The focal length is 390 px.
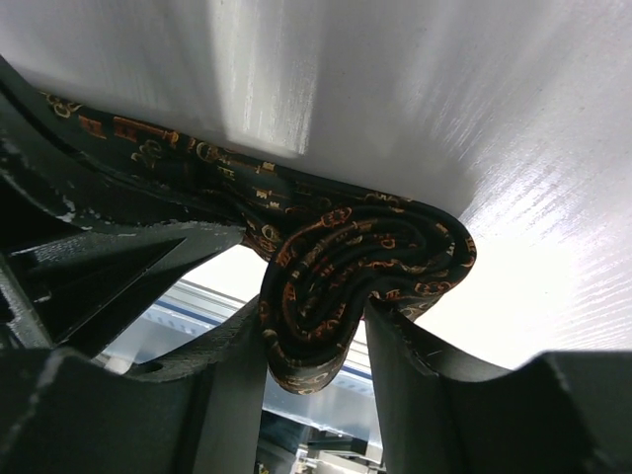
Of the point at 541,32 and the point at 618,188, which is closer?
the point at 541,32

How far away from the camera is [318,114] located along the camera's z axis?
0.133 metres

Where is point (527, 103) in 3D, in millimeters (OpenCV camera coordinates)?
(60, -43, 108)

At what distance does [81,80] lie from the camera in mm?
151

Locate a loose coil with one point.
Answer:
(346, 286)

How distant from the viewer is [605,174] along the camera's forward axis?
0.397ft

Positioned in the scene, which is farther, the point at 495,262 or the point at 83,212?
the point at 495,262

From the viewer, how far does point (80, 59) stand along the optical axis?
142 millimetres

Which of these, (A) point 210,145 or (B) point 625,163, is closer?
(B) point 625,163

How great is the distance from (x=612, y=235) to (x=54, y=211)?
186 millimetres

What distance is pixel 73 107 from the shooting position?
163 millimetres

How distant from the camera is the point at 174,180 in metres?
0.166

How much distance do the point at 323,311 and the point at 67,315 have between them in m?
0.082

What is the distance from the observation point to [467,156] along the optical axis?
0.428 feet

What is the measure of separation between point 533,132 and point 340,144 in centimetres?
6.5

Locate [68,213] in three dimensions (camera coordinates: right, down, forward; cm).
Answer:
(-6.4, -1.0, 9.6)

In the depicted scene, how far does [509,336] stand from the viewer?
0.243 metres
